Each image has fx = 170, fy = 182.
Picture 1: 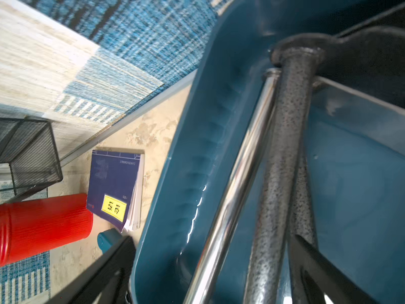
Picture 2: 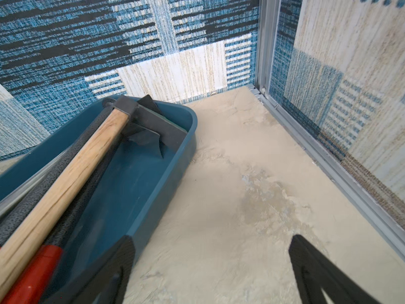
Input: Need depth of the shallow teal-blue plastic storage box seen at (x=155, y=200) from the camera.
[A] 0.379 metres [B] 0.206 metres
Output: [B]
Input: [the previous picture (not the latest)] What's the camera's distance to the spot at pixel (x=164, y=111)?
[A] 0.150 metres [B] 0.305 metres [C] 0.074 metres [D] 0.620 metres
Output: [B]
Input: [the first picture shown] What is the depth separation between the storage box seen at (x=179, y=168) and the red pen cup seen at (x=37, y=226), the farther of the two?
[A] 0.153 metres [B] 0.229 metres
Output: [A]
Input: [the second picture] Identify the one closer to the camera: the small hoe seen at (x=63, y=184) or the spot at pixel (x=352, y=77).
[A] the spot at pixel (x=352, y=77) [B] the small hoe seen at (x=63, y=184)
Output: [B]
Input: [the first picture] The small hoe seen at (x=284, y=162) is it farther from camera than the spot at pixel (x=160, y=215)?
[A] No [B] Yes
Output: [A]
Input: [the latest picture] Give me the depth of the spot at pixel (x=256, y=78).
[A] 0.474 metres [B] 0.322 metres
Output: [A]
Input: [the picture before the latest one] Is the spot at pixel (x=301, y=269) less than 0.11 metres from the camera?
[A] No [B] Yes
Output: [B]
